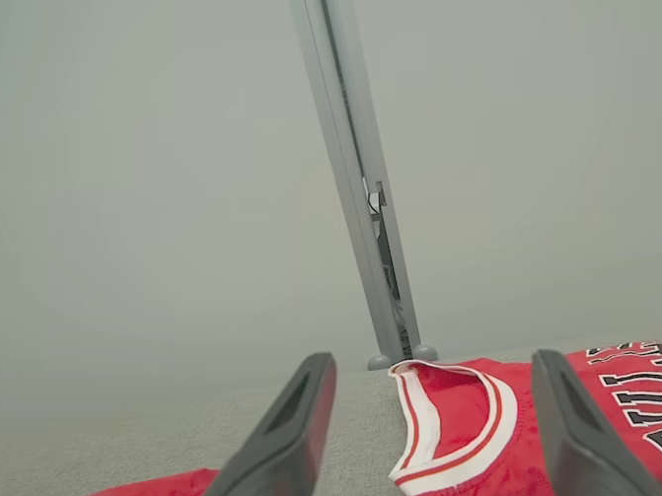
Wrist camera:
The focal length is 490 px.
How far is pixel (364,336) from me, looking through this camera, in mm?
776 millimetres
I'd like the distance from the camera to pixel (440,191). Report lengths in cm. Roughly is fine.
69 centimetres
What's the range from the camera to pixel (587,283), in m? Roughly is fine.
0.69 metres
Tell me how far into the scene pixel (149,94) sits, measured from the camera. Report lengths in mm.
717 millimetres
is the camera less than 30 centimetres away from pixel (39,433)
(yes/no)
No
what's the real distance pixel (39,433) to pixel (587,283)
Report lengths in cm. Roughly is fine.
71 centimetres
